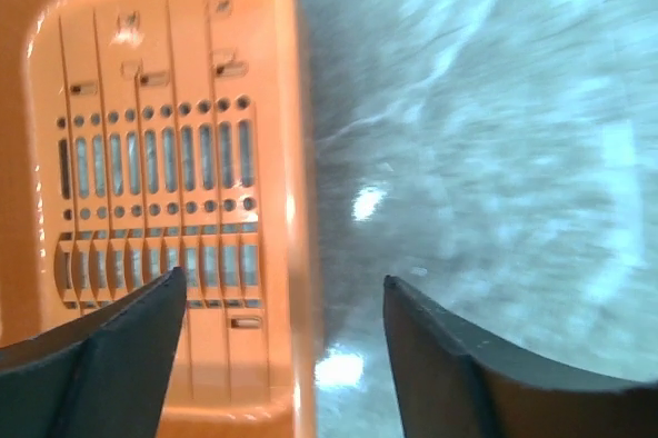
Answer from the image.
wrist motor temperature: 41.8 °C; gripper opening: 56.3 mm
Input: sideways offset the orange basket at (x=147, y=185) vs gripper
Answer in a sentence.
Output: The lateral shift required before the jaws line up with the orange basket at (x=147, y=185) is 12.0 cm to the left.
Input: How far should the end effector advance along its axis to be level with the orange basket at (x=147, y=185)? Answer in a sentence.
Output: The forward offset of the orange basket at (x=147, y=185) from the gripper's fingertips along the approach axis is 16.9 cm.
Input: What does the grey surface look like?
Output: It is glossy and mottled, with paler streaks and bright reflections.
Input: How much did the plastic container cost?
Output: The photo can't tell me that.
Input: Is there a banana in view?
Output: No, there isn't.
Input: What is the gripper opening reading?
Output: 56.3 mm
